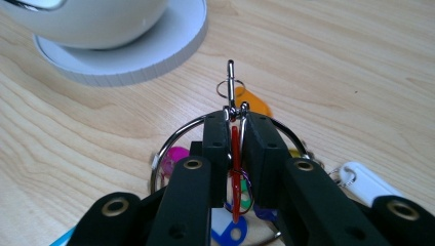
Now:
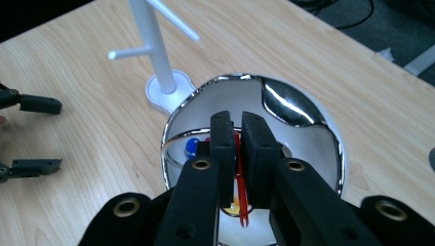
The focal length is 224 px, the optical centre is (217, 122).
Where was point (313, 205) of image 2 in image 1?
on the gripper
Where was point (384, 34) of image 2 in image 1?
out of view
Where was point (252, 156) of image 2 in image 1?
on the gripper
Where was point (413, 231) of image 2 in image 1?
on the gripper
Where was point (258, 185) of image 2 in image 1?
on the gripper
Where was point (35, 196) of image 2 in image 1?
out of view
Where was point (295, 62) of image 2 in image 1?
out of view
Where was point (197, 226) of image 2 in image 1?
on the gripper
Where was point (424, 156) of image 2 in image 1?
out of view
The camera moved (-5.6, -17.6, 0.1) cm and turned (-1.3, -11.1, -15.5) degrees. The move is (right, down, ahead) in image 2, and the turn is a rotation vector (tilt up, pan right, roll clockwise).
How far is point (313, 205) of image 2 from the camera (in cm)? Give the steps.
Same point in image 1: it moves with the camera, so can't triangulate
Depth ≈ 5.5 cm
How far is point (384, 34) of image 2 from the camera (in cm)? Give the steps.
Same point in image 1: out of view, so can't triangulate
Depth ≈ 123.5 cm
